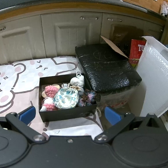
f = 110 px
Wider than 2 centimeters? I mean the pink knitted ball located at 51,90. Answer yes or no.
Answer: Yes.
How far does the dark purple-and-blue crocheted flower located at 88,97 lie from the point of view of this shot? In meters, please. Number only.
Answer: 0.359
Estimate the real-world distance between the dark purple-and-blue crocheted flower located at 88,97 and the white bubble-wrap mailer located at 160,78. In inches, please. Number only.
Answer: 12.8
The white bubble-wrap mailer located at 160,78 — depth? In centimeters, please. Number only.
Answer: 34.0
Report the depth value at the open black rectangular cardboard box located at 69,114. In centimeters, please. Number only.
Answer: 34.8
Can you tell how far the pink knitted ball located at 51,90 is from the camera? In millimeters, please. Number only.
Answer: 382
